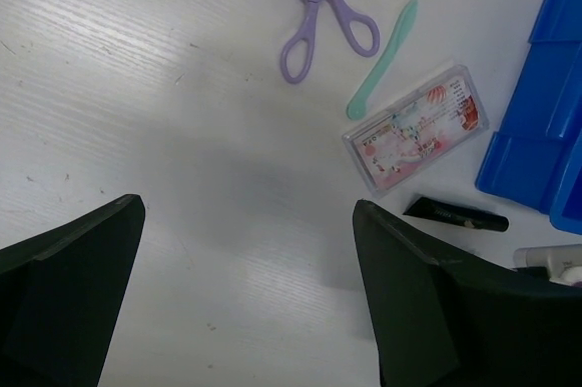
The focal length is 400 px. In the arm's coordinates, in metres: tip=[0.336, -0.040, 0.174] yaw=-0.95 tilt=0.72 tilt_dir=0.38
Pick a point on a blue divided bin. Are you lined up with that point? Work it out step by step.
Blue divided bin: pixel (532, 167)
Going straight down, the gripper lands at: (210, 145)
Offset right in the image ≈ 0.248 m
Offset up in the image ≈ -0.016 m
Image right, in the arm's axes = (cos(yaw), sin(yaw)) = (cos(-0.95), sin(-0.95)) = (0.582, -0.813)
Image up, in the arm's axes = (-sin(yaw), cos(yaw)) = (0.813, 0.582)
Move = offset right × image right + offset up × image up = 0.248 × (0.582, -0.813) + (-0.016) × (0.813, 0.582) = (0.131, -0.211) m
Goal = tip + move = (0.336, -0.040) + (0.131, -0.211) = (0.467, -0.251) m
Distance to move = √(0.131² + (-0.211)²) = 0.248 m
Lined up (within 0.02 m)? 0.248 ≥ 0.02, so no
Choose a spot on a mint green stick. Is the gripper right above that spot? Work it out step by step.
Mint green stick: pixel (356, 110)
Going straight down, the gripper lands at: (210, 145)
Offset right in the image ≈ 0.117 m
Offset up in the image ≈ 0.027 m
Image right, in the arm's axes = (cos(yaw), sin(yaw)) = (cos(-0.95), sin(-0.95)) = (0.582, -0.813)
Image up, in the arm's axes = (-sin(yaw), cos(yaw)) = (0.813, 0.582)
Move = offset right × image right + offset up × image up = 0.117 × (0.582, -0.813) + 0.027 × (0.813, 0.582) = (0.090, -0.079) m
Goal = tip + move = (0.336, -0.040) + (0.090, -0.079) = (0.426, -0.119) m
Distance to move = √(0.090² + (-0.079)²) = 0.120 m
Lined up (within 0.02 m)? 0.120 ≥ 0.02, so no
